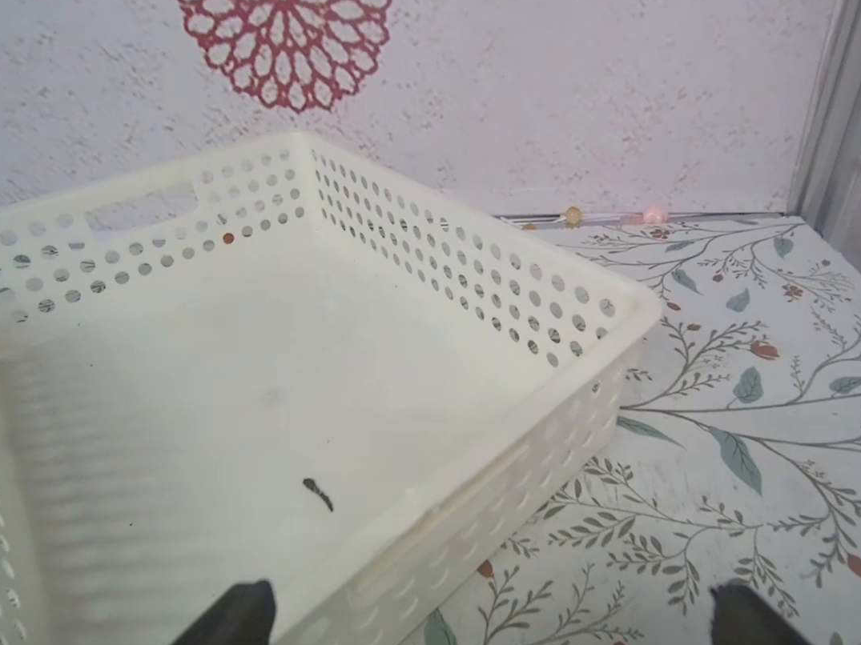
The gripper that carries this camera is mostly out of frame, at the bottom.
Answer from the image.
Where is the white perforated basket at [247, 319] left-right relative to the gripper fingers, and how far?
Options: right by 17 cm | left by 17 cm
left by 17 cm
